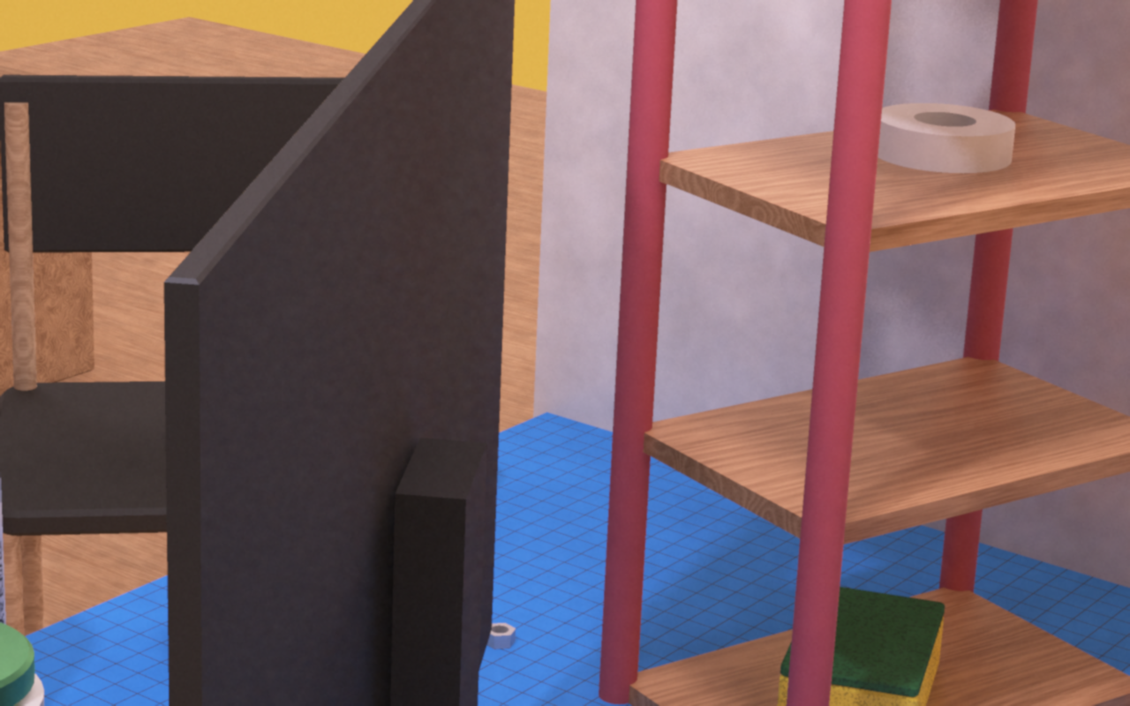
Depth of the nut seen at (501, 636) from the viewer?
Close to 1.35 m.
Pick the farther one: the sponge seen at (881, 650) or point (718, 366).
Point (718, 366) lies farther out.
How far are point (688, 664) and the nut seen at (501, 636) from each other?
I'd say 0.11 m.
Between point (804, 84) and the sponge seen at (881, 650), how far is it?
That's roughly 0.42 m.
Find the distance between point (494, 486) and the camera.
I'd say 1.17 m.
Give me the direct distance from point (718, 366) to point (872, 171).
Estimated: 0.55 m.
